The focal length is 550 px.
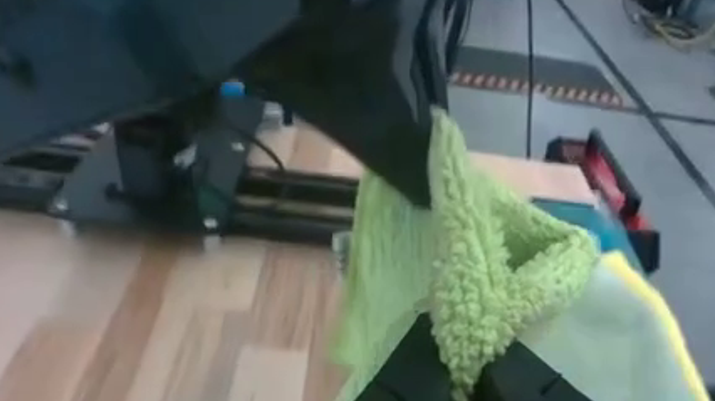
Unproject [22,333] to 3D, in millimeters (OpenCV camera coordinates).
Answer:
(-212, 85, 352)

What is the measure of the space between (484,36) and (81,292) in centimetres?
313.1

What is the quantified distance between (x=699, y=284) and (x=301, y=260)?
182.6cm

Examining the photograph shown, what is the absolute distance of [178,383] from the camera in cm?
33.7

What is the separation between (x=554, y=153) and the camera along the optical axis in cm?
160.0

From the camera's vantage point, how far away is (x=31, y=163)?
456 millimetres

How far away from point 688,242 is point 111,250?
2108 millimetres

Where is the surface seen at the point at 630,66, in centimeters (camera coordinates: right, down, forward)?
(166.3, -81.5, 328.8)

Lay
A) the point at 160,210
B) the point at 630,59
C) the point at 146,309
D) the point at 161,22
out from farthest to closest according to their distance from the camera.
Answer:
the point at 630,59 → the point at 160,210 → the point at 146,309 → the point at 161,22

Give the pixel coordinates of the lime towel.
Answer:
(469, 286)

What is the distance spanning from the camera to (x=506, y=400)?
2.61 inches

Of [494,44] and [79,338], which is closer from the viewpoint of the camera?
[79,338]

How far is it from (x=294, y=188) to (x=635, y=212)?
1.10 m

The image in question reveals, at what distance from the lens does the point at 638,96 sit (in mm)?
2945

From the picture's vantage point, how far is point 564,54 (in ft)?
10.72

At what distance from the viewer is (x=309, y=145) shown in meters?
0.56

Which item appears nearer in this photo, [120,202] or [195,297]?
[195,297]

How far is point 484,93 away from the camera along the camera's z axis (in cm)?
260.4
